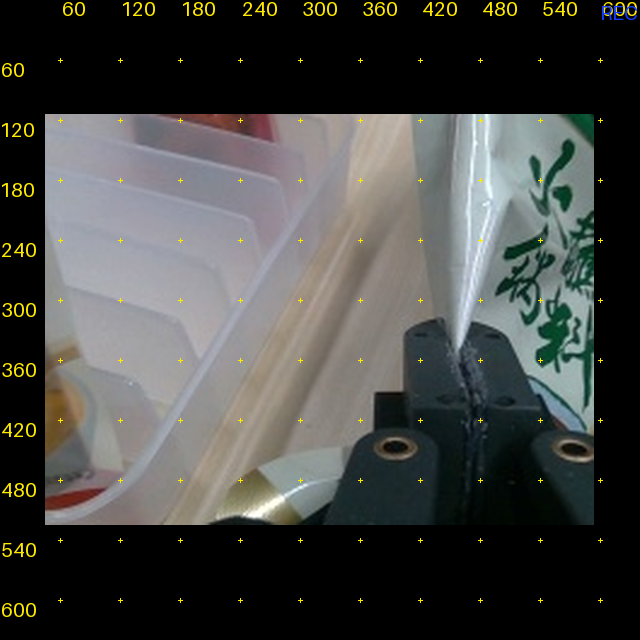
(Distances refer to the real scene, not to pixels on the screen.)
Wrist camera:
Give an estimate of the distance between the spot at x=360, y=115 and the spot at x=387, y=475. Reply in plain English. Roughly 34.6 cm in a straight line.
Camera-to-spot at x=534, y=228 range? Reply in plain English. Roughly 11.3 cm from the viewpoint.
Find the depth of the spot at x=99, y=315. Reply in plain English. 25.5 cm, roughly.
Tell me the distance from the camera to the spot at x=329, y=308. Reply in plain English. I'd say 25.7 cm.
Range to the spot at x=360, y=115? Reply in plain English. Estimated at 36.9 cm.
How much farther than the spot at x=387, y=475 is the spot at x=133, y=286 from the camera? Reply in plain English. 20.7 cm behind.
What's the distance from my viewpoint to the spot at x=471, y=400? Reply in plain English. 7.8 cm, roughly.
